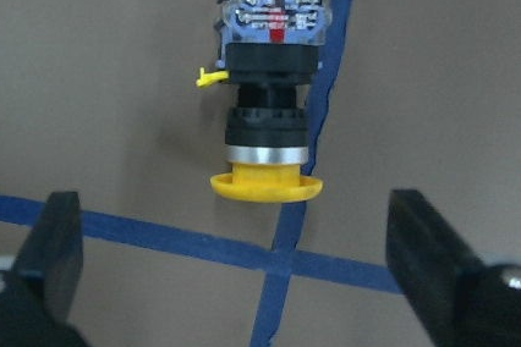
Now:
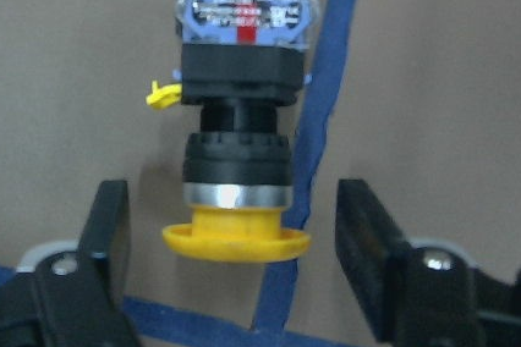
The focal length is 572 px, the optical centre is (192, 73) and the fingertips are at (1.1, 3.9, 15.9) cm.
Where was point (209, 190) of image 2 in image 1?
[248, 151]
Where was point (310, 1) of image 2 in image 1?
[324, 9]
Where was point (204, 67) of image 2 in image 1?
[245, 61]
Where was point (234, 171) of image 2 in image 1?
[267, 138]
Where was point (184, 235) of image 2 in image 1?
[226, 182]
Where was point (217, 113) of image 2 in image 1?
[253, 93]
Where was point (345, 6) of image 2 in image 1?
[344, 3]
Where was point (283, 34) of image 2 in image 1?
[304, 35]
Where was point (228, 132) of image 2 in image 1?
[263, 108]
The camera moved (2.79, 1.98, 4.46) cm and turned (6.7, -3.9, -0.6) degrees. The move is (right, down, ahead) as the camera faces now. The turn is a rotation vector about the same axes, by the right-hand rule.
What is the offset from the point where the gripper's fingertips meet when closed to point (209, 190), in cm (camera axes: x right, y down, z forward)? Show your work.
Match in image 1: (248, 151)
Lens distortion: small
Without the rotation = (248, 151) rotated by (-6.7, 3.9, 0.6) degrees = (288, 222)
Disparity in x = 288 - 209 = 79 px
Pixels from centre = 288 - 192 = 96 px
Depth = (focal length × move right - pixels from centre × move ahead) / disparity = (572 × 2.79 - 96 × 4.46) / 79 = (1595.88 - 428.16) / 79 = 1167.72 / 79 = 14.8 cm
Right of the camera = (x - centre x) × depth / focal length = (209 - 192) × 14.8 / 572 = 0.4 cm
Down from the camera = (y - centre y) × depth / focal length = (190 - 73) × 14.8 / 572 = 3.0 cm
From the fingertips = (right, down, depth) - fingertips = (0.4, 3.0, 14.8) - (1.1, 3.9, 15.9) = (-0.7, -0.9, -1.1) cm
Would the fingertips close on that exact spot? maybe
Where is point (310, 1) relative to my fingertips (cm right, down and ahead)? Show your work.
Match in image 1: (324, 9)
Lens distortion: small
Without the rotation = (324, 9) rotated by (-6.7, 3.9, 0.6) degrees = (365, 77)
Disparity in y = 77 - 1 = 76 px
Pixels from centre = 77 - 73 = 4 px
Depth = (focal length × move down - pixels from centre × move ahead) / disparity = (572 × 1.98 - 4 × 4.46) / 76 = (1132.56 - 17.84) / 76 = 1114.72 / 76 = 14.7 cm
Right of the camera = (x - centre x) × depth / focal length = (310 - 192) × 14.7 / 572 = 3.0 cm
Down from the camera = (y - centre y) × depth / focal length = (1 - 73) × 14.7 / 572 = -1.9 cm
From the fingertips = (right, down, depth) - fingertips = (3.0, -1.9, 14.7) - (1.1, 3.9, 15.9) = (1.9, -5.8, -1.2) cm
Would the fingertips close on that exact spot? no
